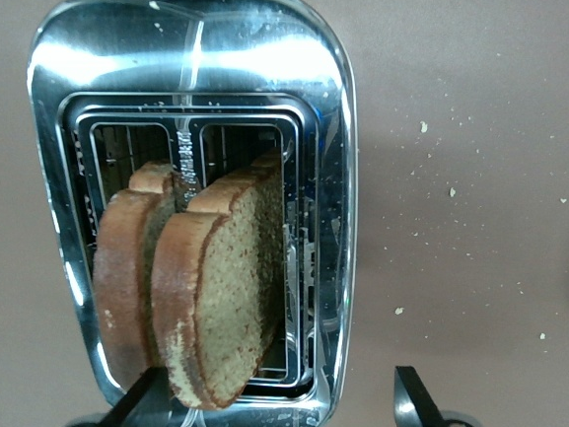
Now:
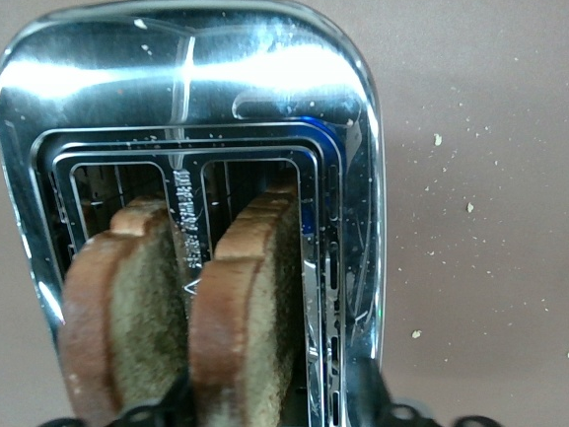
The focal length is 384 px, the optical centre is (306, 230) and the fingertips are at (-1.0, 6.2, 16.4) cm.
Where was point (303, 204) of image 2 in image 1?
[285, 164]
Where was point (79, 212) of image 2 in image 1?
[96, 165]
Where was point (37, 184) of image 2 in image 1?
[62, 140]
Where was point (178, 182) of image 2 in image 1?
[181, 142]
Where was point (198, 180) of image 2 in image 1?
[197, 141]
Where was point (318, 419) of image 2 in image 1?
[294, 360]
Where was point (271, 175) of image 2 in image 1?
[266, 151]
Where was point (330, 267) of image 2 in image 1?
[308, 222]
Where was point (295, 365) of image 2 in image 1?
[276, 328]
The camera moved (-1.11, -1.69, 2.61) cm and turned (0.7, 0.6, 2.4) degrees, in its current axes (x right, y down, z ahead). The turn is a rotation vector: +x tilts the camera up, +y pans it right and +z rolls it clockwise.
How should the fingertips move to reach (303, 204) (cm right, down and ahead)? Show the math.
Same point in image 1: (285, 164)
Lens distortion: small
Corrected for the turn = (285, 164) rotated by (-0.7, -0.6, -2.4) degrees = (278, 170)
Parallax in y = 170 − 204 = -34 px
Pixels from centre = 170 − 230 = -60 px
Depth = (focal length × move down − pixels from centre × move ahead) ÷ parallax = (384 × (-1.69) − (-60) × 2.61) ÷ (-34) = (-648.96 − (-156.6)) ÷ (-34) = -492.36 ÷ (-34) = 14.5 cm
Right of the camera = (x − centre x) × depth ÷ focal length = (303 − 306) × 14.5 ÷ 384 = -0.1 cm
Down from the camera = (y − centre y) × depth ÷ focal length = (204 − 230) × 14.5 ÷ 384 = -1.0 cm
Offset = (right, down, depth) − fingertips = (-0.1, -1.0, 14.5) − (-1.0, 6.2, 16.4) = (0.9, -7.2, -1.9) cm
Is that point where the fingertips would close? no
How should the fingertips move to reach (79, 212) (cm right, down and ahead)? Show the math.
Same point in image 1: (96, 165)
Lens distortion: small
Corrected for the turn = (96, 165) rotated by (-0.7, -0.6, -2.4) degrees = (89, 178)
Parallax in y = 178 − 212 = -34 px
Pixels from centre = 178 − 230 = -52 px
Depth = (focal length × move down − pixels from centre × move ahead) ÷ parallax = (384 × (-1.69) − (-52) × 2.61) ÷ (-34) = (-648.96 − (-135.72)) ÷ (-34) = -513.24 ÷ (-34) = 15.1 cm
Right of the camera ≈ -9.1 cm
Down from the camera ≈ -0.7 cm
Offset = (right, down, depth) − fingertips = (-9.1, -0.7, 15.1) − (-1.0, 6.2, 16.4) = (-8.1, -6.9, -1.3) cm
Is that point where the fingertips would close? no
